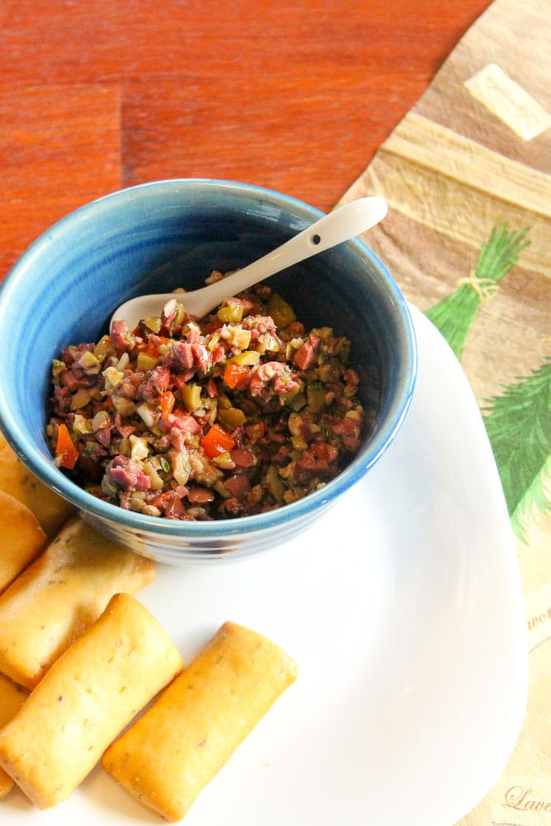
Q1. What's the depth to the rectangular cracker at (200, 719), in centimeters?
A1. ~40.2cm.

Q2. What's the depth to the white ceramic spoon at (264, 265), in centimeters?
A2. ~43.2cm.

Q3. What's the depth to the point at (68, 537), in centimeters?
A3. ~42.5cm.

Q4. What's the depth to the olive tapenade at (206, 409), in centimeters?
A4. ~42.0cm.

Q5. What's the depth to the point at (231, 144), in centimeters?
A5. ~56.3cm.

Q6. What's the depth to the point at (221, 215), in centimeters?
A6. ~43.5cm.

